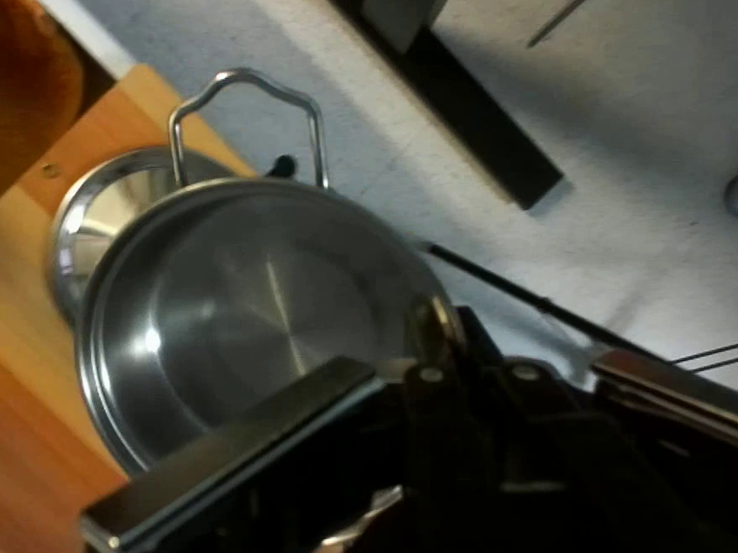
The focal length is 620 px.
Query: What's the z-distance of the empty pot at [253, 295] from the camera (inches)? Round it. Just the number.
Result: 7
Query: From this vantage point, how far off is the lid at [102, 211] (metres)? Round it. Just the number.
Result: 0.26
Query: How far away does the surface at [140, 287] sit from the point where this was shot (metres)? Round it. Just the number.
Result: 0.18
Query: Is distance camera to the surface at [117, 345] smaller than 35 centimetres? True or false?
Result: True.
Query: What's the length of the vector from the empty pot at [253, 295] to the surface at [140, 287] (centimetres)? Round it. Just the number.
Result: 3
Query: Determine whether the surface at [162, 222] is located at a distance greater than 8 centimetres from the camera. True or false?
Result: True.
